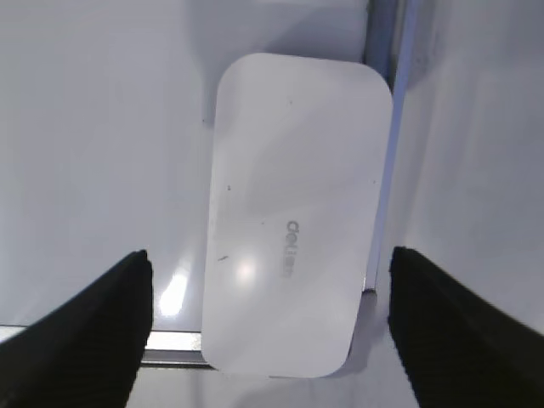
Before the grasp: does the eraser fit within a 3.2 cm grip aperture?
nope

Figure out the length of the eraser. Use centimeters. Digits only.
13.3

